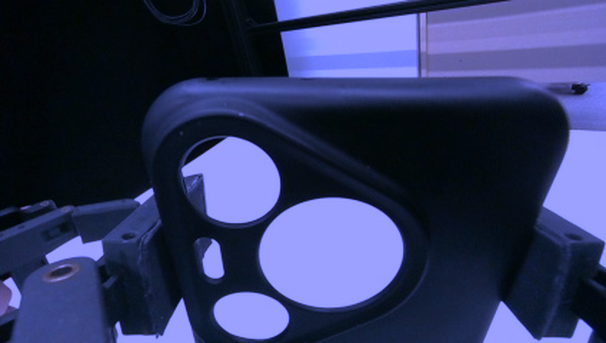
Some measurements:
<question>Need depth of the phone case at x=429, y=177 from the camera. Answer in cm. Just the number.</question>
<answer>6.2</answer>
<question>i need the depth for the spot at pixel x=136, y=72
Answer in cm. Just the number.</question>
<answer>122.3</answer>
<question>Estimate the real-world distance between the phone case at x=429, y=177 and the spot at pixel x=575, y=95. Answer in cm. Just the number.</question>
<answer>220.9</answer>
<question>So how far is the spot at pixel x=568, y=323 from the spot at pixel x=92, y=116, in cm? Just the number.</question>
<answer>136.2</answer>
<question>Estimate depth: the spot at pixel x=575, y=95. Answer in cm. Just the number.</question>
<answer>166.7</answer>
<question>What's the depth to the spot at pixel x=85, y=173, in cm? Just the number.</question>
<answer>113.5</answer>
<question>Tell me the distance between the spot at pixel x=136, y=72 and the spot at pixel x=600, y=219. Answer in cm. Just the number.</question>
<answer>139.4</answer>
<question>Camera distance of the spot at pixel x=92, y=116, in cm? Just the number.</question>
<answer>112.6</answer>
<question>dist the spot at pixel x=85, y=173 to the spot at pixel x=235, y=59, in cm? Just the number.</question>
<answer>83.6</answer>
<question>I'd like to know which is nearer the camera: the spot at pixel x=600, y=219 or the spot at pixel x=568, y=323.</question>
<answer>spot at pixel x=568, y=323</answer>
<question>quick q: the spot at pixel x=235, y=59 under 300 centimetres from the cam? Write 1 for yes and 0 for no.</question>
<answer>1</answer>
